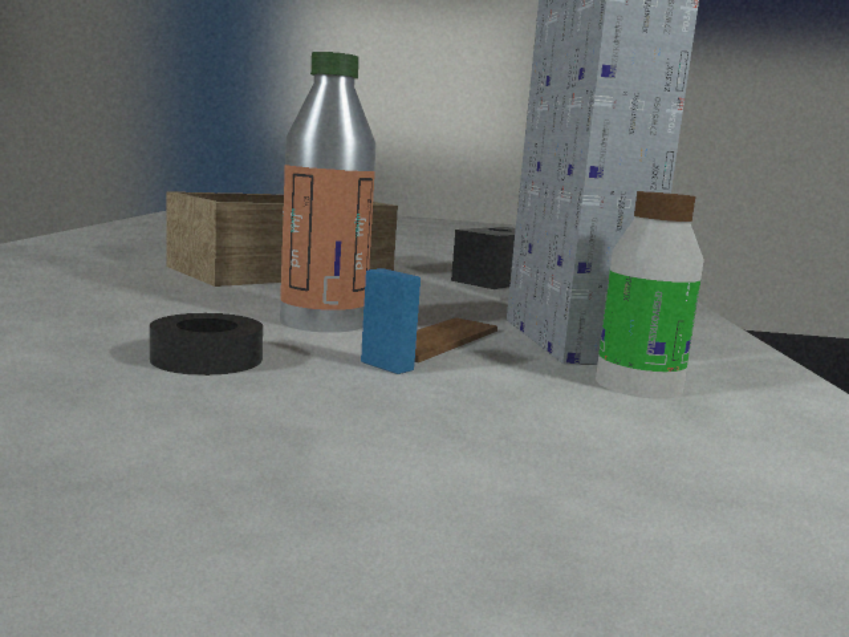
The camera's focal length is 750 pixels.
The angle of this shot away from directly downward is 77°.
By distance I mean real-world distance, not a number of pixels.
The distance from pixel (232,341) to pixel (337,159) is 14 centimetres.
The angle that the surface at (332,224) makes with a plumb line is 0°.
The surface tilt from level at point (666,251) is 63°.
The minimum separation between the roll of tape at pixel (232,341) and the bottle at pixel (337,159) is 6 centimetres.
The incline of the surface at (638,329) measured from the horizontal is 90°.
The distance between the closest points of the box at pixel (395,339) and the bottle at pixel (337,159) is 6 centimetres.
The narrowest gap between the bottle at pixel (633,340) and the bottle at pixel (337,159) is 16 centimetres.
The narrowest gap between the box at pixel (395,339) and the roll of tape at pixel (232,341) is 5 centimetres.
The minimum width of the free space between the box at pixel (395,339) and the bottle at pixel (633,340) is 10 centimetres.
